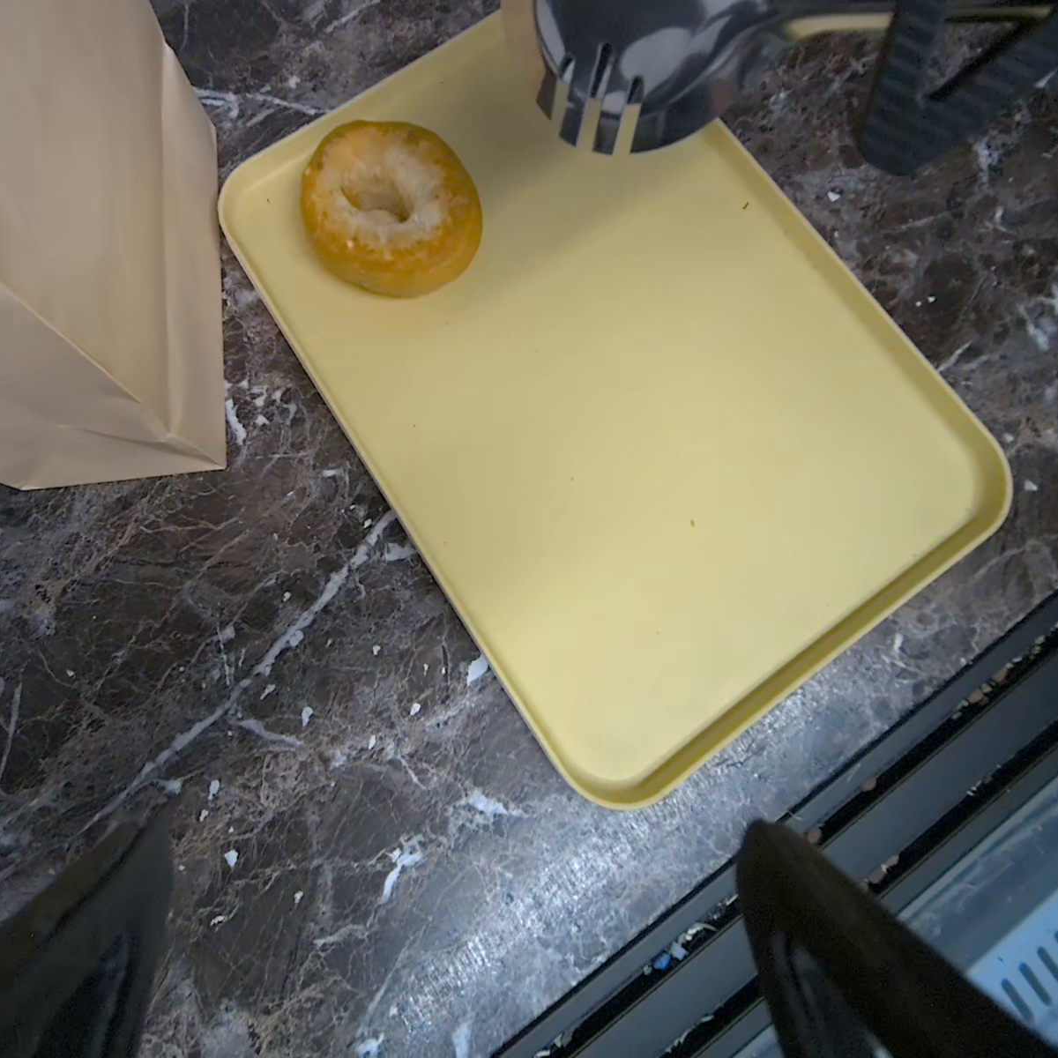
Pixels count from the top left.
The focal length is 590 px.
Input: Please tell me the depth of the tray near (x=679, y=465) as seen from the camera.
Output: 31.5 centimetres
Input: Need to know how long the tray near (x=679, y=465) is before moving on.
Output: 39.2 centimetres
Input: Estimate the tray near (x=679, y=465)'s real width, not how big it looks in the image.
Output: 27.4 centimetres
